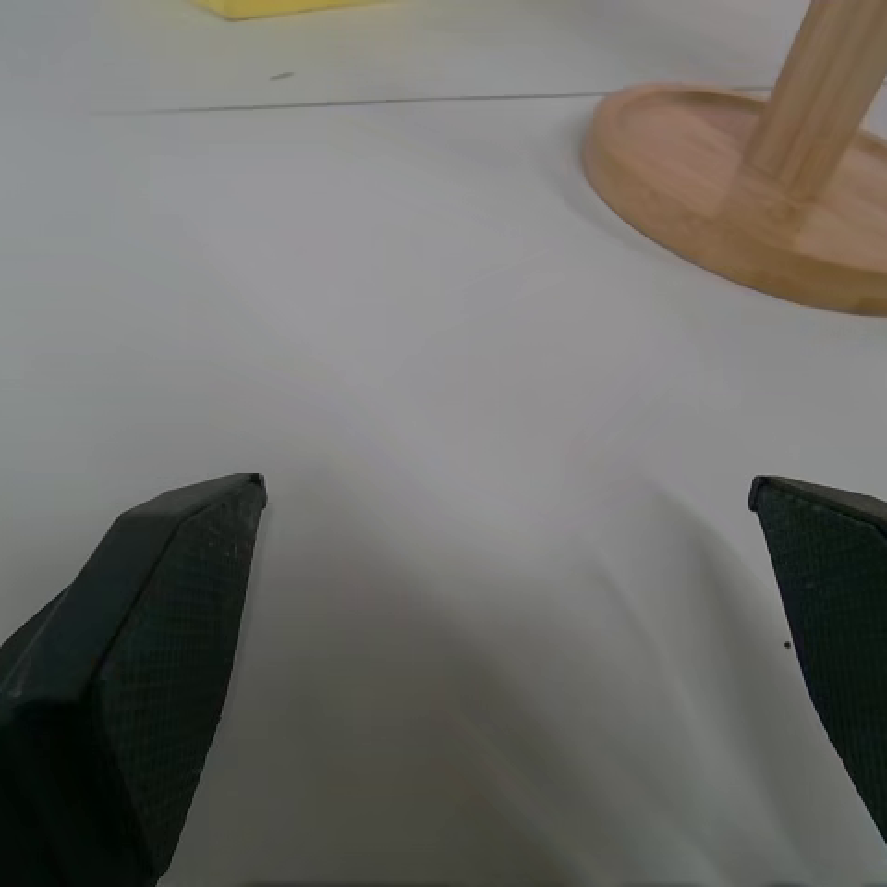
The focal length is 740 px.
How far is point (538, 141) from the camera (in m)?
0.242
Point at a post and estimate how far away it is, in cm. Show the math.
Pixel: (849, 41)
Opposite edges: (788, 61), (869, 105)
Apparent size = √((869 − 788)² + (105 − 61)²) = 92 px
True size ≈ 2.6 cm
Distance = focal length × true size ÷ apparent size = 740 × 2.6 ÷ 92 = 20.9 cm
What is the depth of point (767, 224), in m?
0.202
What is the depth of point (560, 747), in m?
0.101
